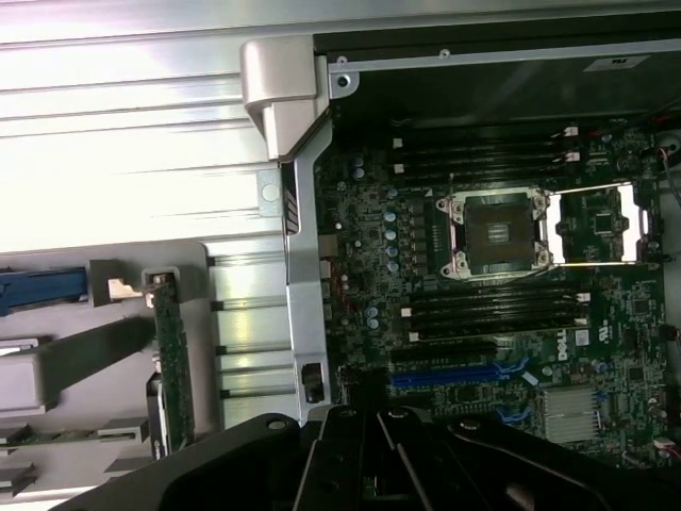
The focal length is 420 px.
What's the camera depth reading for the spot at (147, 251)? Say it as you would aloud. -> Thirty-six centimetres.
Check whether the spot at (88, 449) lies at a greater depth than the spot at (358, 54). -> Yes.
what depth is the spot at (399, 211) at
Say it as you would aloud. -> Thirty-five centimetres.
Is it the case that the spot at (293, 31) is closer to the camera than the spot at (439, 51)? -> No.
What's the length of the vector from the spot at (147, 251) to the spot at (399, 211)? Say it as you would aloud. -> Twenty-two centimetres.
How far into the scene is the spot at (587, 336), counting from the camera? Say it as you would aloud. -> Thirty-six centimetres.
